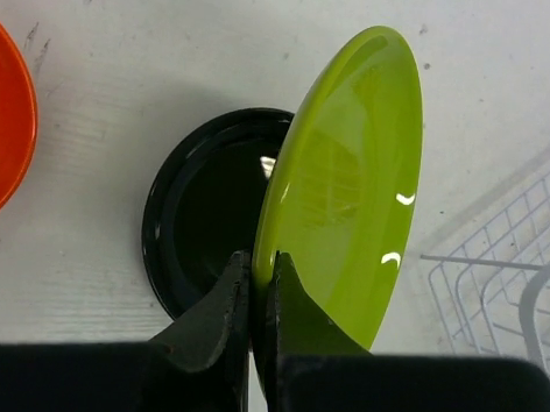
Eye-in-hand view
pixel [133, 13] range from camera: 10.0 inches.
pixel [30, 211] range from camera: 9.3 inches.
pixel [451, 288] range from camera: 15.5 inches.
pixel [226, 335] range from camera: 3.3 inches.
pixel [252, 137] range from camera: 11.1 inches.
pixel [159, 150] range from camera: 10.5 inches.
